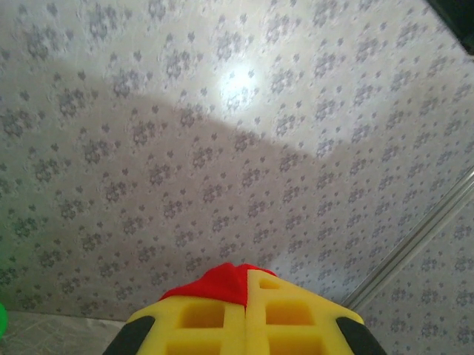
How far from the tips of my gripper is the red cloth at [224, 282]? The gap between the jaw tips and the red cloth at [224, 282] is about 15 millimeters.
